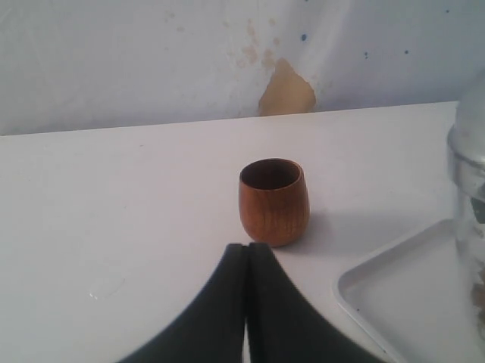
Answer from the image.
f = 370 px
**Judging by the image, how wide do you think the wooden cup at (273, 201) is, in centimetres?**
I'd put it at 7.2 centimetres.

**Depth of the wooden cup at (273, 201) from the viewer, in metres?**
Estimated at 0.359 metres.

